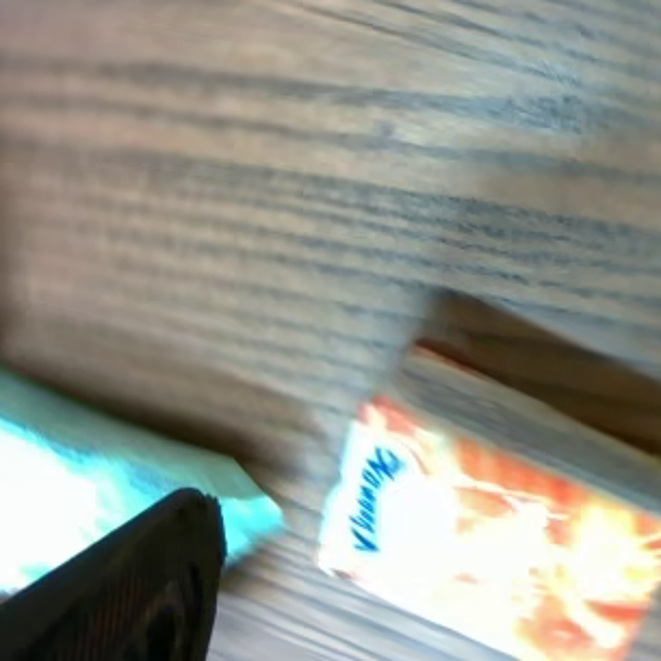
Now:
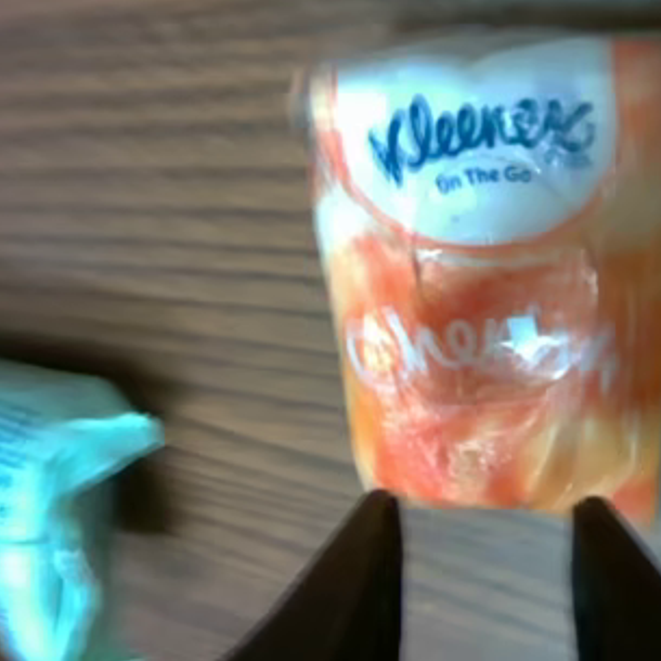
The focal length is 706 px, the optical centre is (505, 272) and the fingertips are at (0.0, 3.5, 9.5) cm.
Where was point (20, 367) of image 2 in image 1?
[157, 438]
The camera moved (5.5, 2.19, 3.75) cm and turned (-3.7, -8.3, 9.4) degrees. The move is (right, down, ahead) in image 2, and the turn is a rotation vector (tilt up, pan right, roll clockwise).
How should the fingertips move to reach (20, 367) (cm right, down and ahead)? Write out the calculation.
Match in image 1: (157, 438)
Lens distortion: small
Corrected for the turn = (157, 438) rotated by (3.7, 8.3, -9.4) degrees = (305, 426)
Shift in x = 305 - 20 = 285 px
Pixels from centre = 305 - 505 = -200 px
Depth = (focal length * move right - pixels from centre * move ahead) / shift = (706 * 5.5 - (-200) * 3.75) / 285 = (3883 - (-750)) / 285 = 4633 / 285 = 16.3 cm
Right of the camera ~ -11.4 cm
Down from the camera ~ 2.2 cm
From the fingertips = (right, down, depth) - fingertips = (-11.4, 2.2, 16.3) - (0.0, 3.5, 9.5) = (-11.4, -1.3, 6.8) cm
Between the fingers? no
